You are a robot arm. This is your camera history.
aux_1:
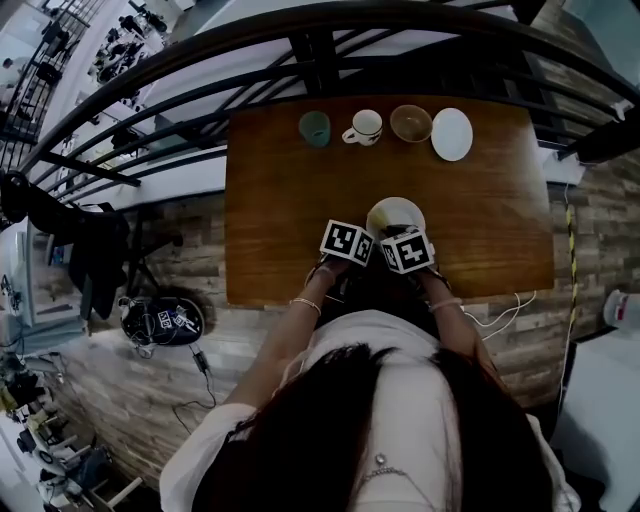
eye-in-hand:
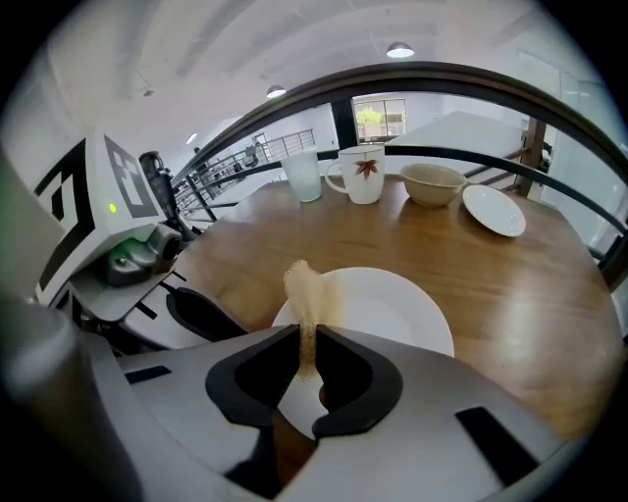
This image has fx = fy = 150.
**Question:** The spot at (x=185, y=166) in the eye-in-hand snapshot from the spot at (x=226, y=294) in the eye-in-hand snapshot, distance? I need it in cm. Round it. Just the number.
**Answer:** 128

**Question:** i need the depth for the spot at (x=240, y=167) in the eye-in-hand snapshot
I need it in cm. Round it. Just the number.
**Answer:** 366

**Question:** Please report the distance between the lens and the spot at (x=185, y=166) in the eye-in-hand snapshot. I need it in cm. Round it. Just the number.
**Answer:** 83

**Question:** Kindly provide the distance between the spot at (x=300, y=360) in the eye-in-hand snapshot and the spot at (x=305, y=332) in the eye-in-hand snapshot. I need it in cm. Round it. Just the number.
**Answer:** 2

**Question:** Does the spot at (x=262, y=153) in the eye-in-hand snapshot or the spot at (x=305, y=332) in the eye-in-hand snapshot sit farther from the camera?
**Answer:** spot at (x=262, y=153) in the eye-in-hand snapshot

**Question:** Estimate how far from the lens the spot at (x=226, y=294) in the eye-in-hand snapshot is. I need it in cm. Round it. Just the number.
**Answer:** 19

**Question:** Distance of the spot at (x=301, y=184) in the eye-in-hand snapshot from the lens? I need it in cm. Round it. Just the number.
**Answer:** 30

